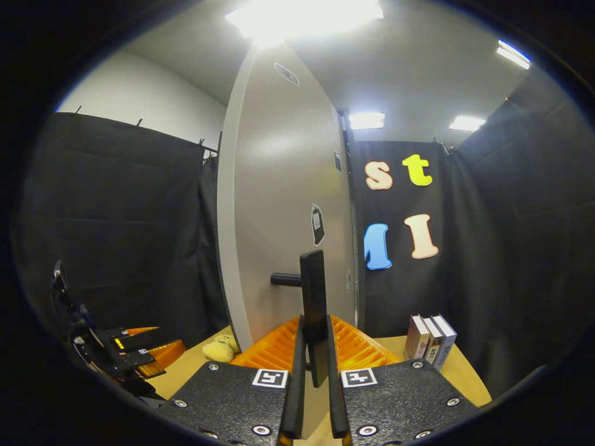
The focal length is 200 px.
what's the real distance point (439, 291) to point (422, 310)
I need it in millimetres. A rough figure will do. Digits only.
126

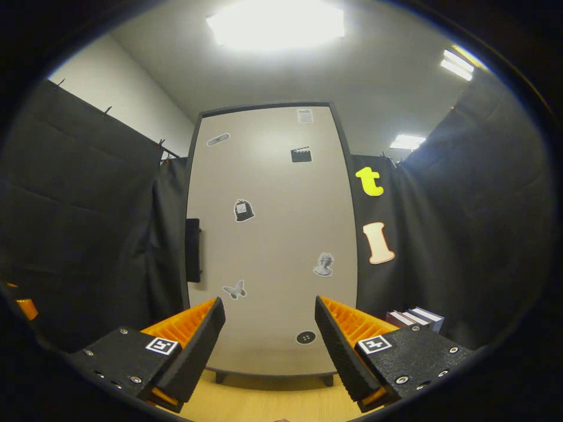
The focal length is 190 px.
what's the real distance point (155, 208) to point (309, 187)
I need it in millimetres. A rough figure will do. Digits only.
1153

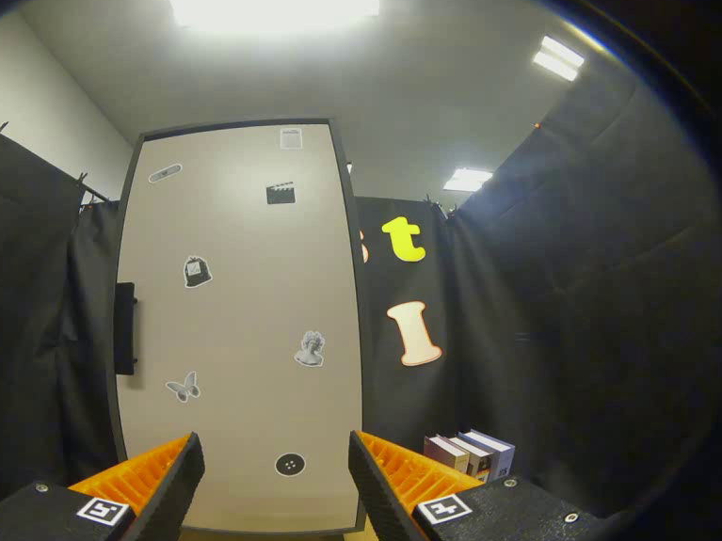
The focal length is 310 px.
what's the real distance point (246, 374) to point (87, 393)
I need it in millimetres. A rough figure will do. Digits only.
961

